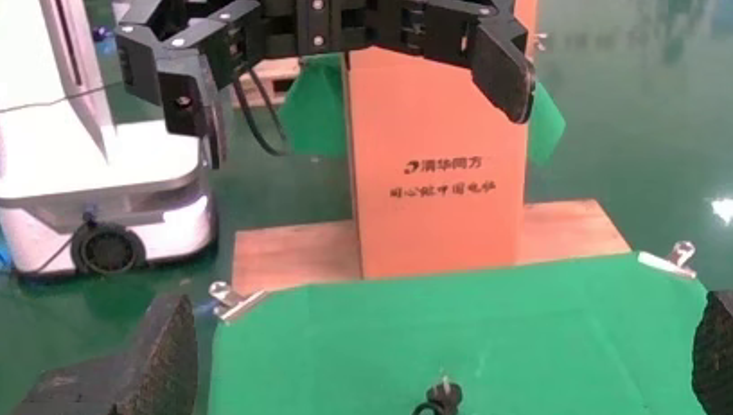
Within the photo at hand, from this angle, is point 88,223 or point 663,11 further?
point 663,11

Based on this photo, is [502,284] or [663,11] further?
[663,11]

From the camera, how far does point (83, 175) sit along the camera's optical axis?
100.9 centimetres

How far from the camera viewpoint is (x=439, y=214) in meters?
0.93

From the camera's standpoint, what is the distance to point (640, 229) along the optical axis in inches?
41.61

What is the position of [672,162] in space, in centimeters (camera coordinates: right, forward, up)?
(48.2, 122.0, 7.0)

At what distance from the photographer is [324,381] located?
80.0cm

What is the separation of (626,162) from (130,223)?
2.451 ft

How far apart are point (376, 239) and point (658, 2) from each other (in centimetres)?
137.2

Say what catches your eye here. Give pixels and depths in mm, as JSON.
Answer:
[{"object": "tall cardboard carton", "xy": [437, 144], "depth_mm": 883}]

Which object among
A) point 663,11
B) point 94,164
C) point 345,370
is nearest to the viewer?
point 345,370

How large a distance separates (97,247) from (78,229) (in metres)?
0.04

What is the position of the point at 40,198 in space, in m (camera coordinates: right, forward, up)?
(-0.402, 0.989, 0.009)

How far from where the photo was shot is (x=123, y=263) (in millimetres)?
1025

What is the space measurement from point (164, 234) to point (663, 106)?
0.91 metres

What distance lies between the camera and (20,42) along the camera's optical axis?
3.066 ft

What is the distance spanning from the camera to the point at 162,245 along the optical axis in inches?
41.51

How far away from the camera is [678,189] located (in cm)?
115.1
